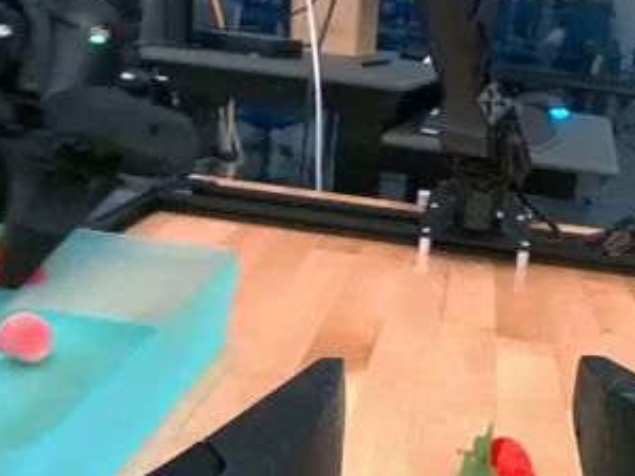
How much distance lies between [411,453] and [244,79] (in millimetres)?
881

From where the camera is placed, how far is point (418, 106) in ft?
3.890

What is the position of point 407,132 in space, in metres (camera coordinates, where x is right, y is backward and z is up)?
(0.150, -1.126, 0.173)

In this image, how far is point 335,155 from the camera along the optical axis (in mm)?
1156

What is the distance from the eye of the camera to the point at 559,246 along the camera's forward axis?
2.486 ft

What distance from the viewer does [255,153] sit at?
3.120 m

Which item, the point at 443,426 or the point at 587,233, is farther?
the point at 587,233

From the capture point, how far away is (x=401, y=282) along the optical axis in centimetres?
66.5

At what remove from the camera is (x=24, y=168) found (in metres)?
0.361

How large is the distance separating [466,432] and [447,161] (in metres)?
0.383

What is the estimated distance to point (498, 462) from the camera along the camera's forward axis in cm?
36.6

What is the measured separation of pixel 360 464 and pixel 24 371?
0.235 meters

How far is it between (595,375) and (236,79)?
113.2cm

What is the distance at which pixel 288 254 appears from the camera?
0.716 m

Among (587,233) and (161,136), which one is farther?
(587,233)

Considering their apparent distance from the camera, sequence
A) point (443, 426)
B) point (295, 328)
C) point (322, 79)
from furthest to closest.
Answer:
point (322, 79), point (295, 328), point (443, 426)

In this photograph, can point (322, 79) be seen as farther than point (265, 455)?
Yes

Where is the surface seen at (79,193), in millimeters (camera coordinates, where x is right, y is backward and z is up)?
(-121, -373, 22)

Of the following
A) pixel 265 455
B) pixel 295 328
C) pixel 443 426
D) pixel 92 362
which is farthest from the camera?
pixel 295 328

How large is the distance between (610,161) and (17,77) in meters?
0.932

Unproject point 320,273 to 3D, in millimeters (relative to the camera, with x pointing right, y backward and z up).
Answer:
(5, -675, -36)

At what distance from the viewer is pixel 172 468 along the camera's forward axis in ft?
0.233

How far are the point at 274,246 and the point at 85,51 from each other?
15.75 inches
